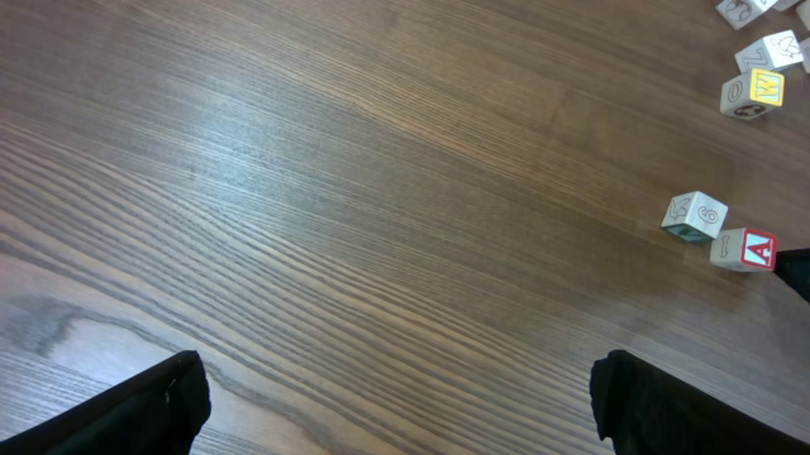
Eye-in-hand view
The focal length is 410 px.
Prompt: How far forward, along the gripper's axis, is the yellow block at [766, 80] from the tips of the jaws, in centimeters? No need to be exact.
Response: 30 cm

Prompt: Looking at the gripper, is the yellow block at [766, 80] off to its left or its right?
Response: right

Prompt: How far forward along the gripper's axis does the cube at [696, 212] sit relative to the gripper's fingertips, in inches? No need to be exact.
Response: 9 in

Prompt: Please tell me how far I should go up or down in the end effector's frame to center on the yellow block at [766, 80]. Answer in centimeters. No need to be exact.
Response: up: 3 cm

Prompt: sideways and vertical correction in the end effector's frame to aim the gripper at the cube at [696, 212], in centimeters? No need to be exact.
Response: right: 23 cm, down: 6 cm

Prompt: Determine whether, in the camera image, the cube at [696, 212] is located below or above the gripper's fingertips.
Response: above

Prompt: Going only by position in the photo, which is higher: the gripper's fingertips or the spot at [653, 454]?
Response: the gripper's fingertips

